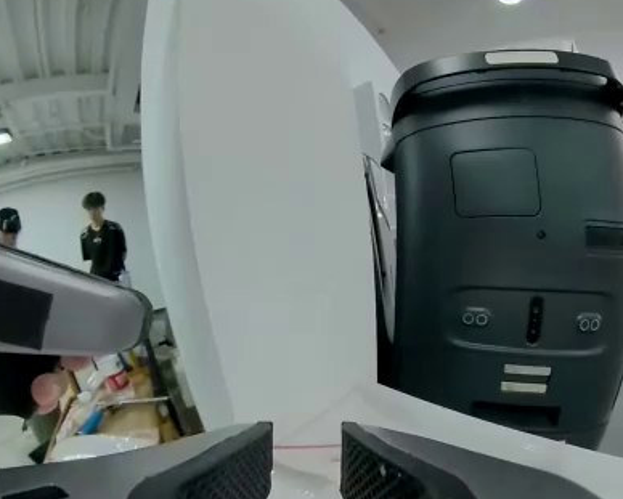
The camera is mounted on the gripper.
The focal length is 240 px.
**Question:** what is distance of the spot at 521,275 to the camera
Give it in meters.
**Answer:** Somewhere near 0.371 meters.

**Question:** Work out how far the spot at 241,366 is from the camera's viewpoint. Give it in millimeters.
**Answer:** That's 190 millimeters.

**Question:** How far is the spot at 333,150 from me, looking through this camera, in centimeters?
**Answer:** About 29.4 centimeters.

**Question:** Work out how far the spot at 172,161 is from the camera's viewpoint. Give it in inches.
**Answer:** 7.6 inches, roughly.

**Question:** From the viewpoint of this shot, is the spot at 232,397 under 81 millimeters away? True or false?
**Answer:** false

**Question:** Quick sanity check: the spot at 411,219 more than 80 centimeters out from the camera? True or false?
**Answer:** false

